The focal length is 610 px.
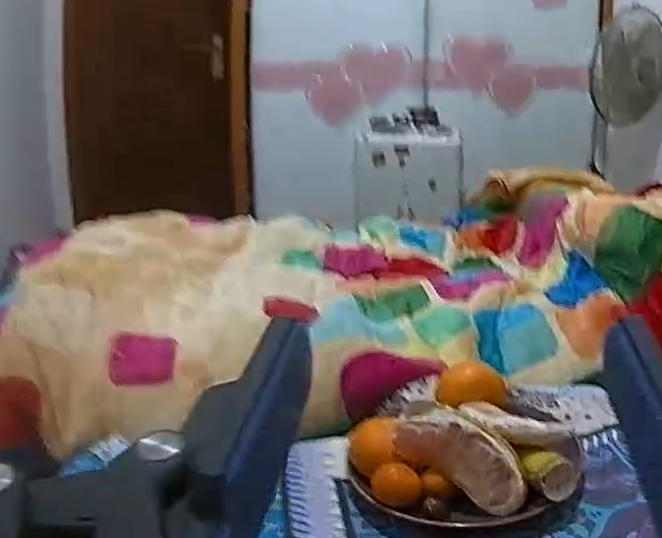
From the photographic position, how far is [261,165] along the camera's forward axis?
231.3cm

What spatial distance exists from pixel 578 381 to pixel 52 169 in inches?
108.46

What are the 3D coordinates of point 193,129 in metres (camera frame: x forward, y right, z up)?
(2.802, -0.678, 0.642)

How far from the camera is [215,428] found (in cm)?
9.1

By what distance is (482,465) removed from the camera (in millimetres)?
423

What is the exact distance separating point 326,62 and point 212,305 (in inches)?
61.44

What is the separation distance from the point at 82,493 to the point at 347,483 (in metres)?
0.443

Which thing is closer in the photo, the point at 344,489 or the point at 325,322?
the point at 344,489

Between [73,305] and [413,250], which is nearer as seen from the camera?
[73,305]

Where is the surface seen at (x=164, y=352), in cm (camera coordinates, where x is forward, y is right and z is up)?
(78.1, -22.3, -11.4)

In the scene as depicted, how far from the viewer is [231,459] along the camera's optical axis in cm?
8.4

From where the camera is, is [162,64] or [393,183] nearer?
[393,183]

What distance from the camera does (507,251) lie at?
125.9 cm

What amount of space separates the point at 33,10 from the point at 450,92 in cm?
197.2

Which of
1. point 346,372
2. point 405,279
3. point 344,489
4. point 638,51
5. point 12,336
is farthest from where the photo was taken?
point 638,51

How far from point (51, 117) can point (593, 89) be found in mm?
2466

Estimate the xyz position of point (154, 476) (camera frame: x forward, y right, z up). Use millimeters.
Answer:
(81, -26, -30)

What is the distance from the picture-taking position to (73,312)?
0.843 metres

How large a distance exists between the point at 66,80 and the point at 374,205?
1.746 m

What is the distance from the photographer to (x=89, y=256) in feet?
3.047

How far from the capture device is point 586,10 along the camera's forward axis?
7.211 feet

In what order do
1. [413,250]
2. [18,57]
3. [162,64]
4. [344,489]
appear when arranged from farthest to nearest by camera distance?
[162,64], [18,57], [413,250], [344,489]

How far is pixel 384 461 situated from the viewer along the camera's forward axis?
46.1cm
